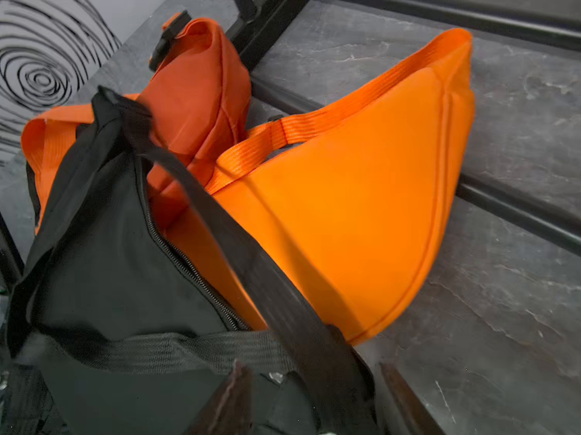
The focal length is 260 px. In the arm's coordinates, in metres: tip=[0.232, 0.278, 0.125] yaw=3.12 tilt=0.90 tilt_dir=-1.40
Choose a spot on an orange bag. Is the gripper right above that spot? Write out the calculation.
Orange bag: pixel (342, 207)
Going straight down, the gripper lands at: (350, 363)
Gap right in the image ≈ 0.007 m, after correcting for the viewing angle (in raw pixels, the point is left of the landing spot)
Gap up in the image ≈ 0.094 m
Image right, in the arm's axes = (cos(yaw), sin(yaw)) = (cos(3.12), sin(3.12)) = (-1.000, 0.022)
Image up, in the arm's axes = (-sin(yaw), cos(yaw)) = (-0.022, -1.000)
Move = gap right * image right + gap up * image up = 0.007 * (-1.000, 0.022) + 0.094 * (-0.022, -1.000) = (-0.009, -0.094) m
New position = tip + move = (0.232, 0.278) + (-0.009, -0.094) = (0.223, 0.184) m
Distance to move = sqrt((-0.009)^2 + (-0.094)^2) = 0.094 m
Lined up (within 0.02 m)? 0.094 >= 0.02, so no
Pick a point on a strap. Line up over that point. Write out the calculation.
Strap: pixel (296, 128)
Going straight down, the gripper lands at: (350, 363)
Gap right in the image ≈ -0.040 m
Gap up in the image ≈ 0.198 m
Image right, in the arm's axes = (cos(yaw), sin(yaw)) = (cos(3.12), sin(3.12)) = (-1.000, 0.022)
Image up, in the arm's axes = (-sin(yaw), cos(yaw)) = (-0.022, -1.000)
Move = gap right * image right + gap up * image up = -0.040 * (-1.000, 0.022) + 0.198 * (-0.022, -1.000) = (0.036, -0.199) m
New position = tip + move = (0.232, 0.278) + (0.036, -0.199) = (0.268, 0.079) m
Distance to move = sqrt(0.036^2 + (-0.199)^2) = 0.202 m
Lined up before moving (within 0.02 m)? 0.202 >= 0.02, so no
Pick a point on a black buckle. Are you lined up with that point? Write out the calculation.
Black buckle: pixel (183, 18)
Going straight down, the gripper lands at: (350, 363)
Gap right in the image ≈ -0.148 m
Gap up in the image ≈ 0.304 m
Image right, in the arm's axes = (cos(yaw), sin(yaw)) = (cos(3.12), sin(3.12)) = (-1.000, 0.022)
Image up, in the arm's axes = (-sin(yaw), cos(yaw)) = (-0.022, -1.000)
Move = gap right * image right + gap up * image up = -0.148 * (-1.000, 0.022) + 0.304 * (-0.022, -1.000) = (0.141, -0.307) m
New position = tip + move = (0.232, 0.278) + (0.141, -0.307) = (0.373, -0.029) m
Distance to move = sqrt(0.141^2 + (-0.307)^2) = 0.338 m
Lined up (within 0.02 m)? 0.338 >= 0.02, so no
